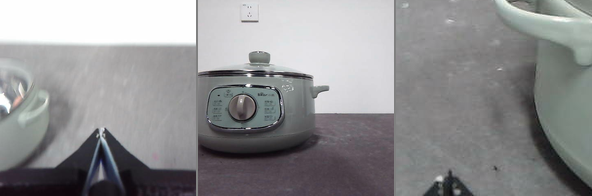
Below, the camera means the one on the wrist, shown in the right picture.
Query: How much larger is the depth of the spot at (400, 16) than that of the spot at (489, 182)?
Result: 9.6 inches
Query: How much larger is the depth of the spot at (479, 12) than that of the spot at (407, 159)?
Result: 8.8 inches
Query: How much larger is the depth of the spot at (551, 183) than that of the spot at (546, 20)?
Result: 2.9 inches
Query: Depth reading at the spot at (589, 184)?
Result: 10.6 inches
